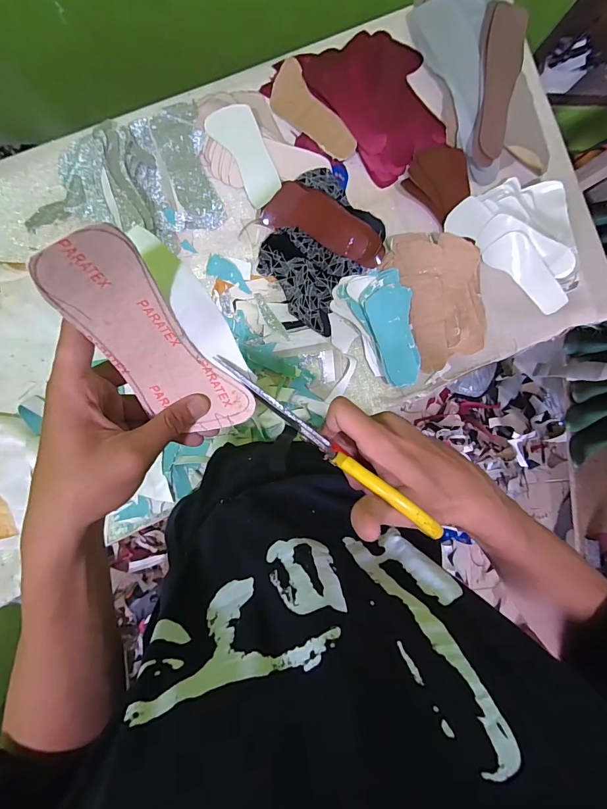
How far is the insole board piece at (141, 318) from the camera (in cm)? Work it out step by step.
Endpoints: (63, 237), (216, 431)
Physical span ≈ 14.9 cm
Apparent span = √((216 - 63)² + (431 - 237)²) = 247 px
Focal length ≈ 380 px
Distance = focal length × physical span / apparent span = 380 × 14.9 / 247 = 22.9 cm
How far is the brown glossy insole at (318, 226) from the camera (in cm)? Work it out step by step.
Endpoints: (266, 203), (385, 253)
Physical span ≈ 20.7 cm
Apparent span = √((385 - 266)² + (253 - 203)²) = 129 px
Distance = focal length × physical span / apparent span = 380 × 20.7 / 129 = 61.0 cm
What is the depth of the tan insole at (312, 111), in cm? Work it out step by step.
Endpoints: (279, 68), (347, 160)
Physical span ≈ 18.7 cm
Apparent span = √((347 - 279)² + (160 - 68)²) = 114 px
Distance = focal length × physical span / apparent span = 380 × 18.7 / 114 = 62.3 cm
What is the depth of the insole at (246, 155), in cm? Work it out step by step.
Endpoints: (216, 110), (272, 199)
Physical span ≈ 16.5 cm
Apparent span = √((272 - 216)² + (199 - 110)²) = 105 px
Distance = focal length × physical span / apparent span = 380 × 16.5 / 105 = 59.7 cm
